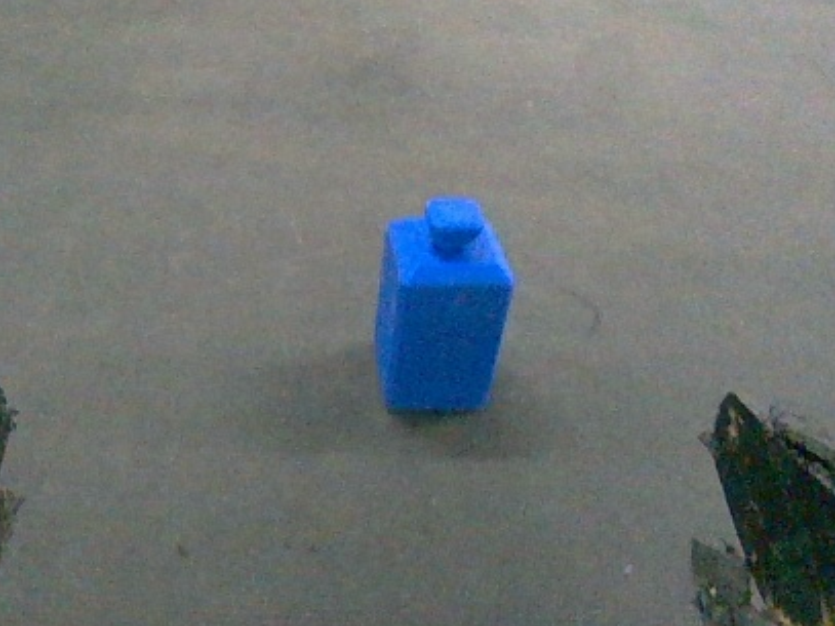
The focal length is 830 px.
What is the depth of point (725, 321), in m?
0.427
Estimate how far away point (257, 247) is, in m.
0.471
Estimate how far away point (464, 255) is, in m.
0.335
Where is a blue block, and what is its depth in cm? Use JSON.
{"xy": [446, 278], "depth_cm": 32.7}
